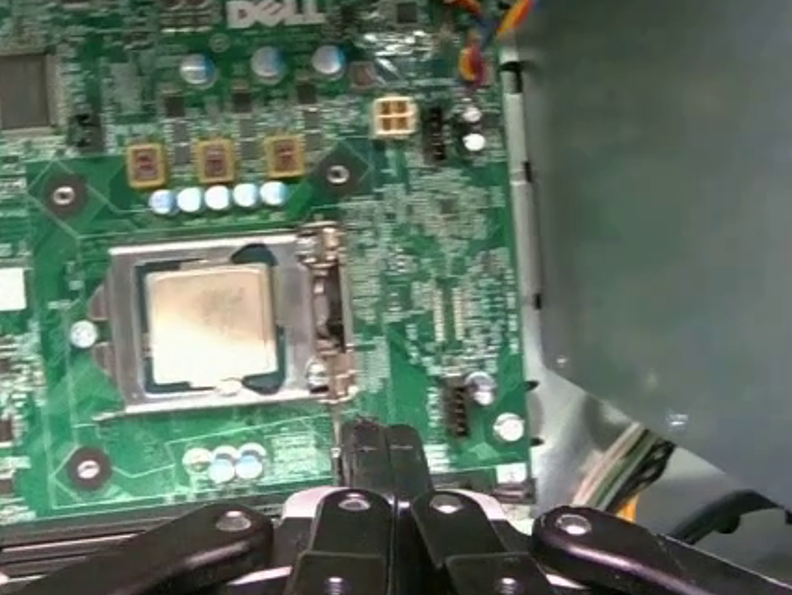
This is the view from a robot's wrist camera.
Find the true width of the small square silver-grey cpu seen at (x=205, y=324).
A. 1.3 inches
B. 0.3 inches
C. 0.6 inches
A
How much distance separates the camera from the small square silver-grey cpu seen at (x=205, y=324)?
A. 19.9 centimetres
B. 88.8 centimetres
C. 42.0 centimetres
A
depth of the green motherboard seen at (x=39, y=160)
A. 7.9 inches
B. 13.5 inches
A
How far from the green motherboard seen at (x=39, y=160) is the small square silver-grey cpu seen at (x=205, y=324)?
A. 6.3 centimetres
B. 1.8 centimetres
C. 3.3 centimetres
A
